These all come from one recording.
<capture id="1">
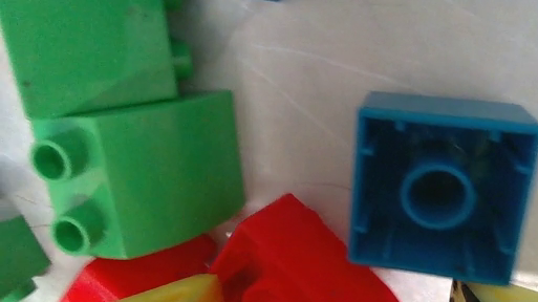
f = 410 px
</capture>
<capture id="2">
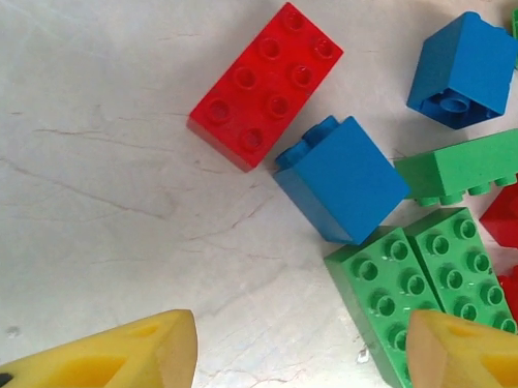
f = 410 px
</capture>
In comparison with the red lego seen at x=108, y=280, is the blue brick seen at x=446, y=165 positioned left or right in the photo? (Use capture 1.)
right
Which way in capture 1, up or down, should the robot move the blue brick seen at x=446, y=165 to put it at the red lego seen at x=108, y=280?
down
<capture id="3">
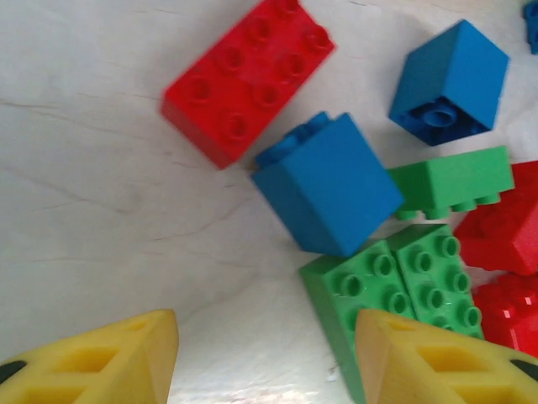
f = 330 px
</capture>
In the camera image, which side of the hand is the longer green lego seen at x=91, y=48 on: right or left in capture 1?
left
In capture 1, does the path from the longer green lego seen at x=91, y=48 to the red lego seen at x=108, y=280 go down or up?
down
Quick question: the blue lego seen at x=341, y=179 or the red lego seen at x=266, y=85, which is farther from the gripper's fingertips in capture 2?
red lego
